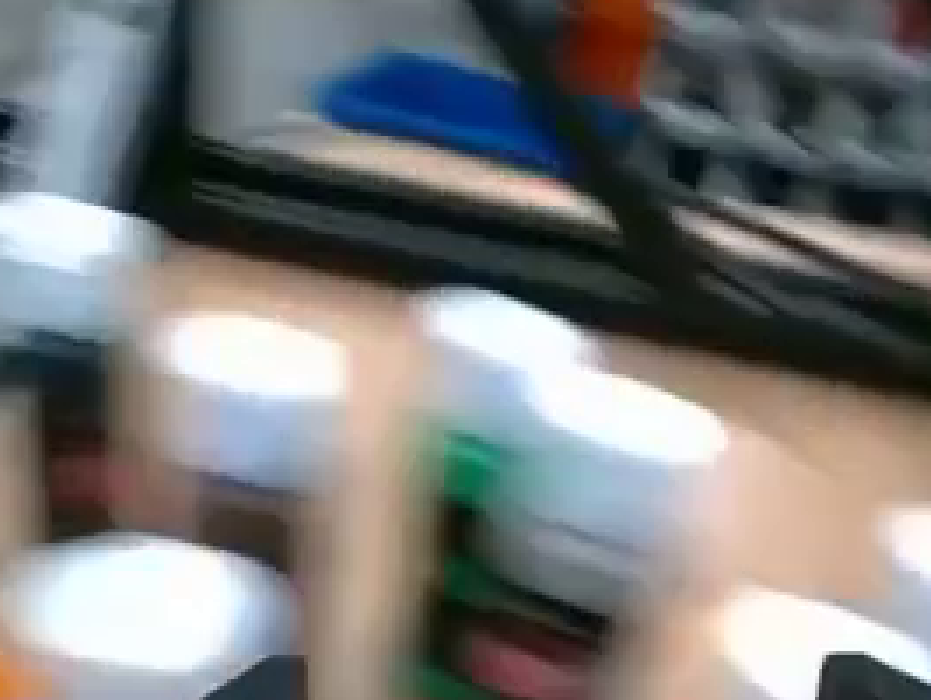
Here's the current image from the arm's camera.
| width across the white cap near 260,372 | 2.9 centimeters. |
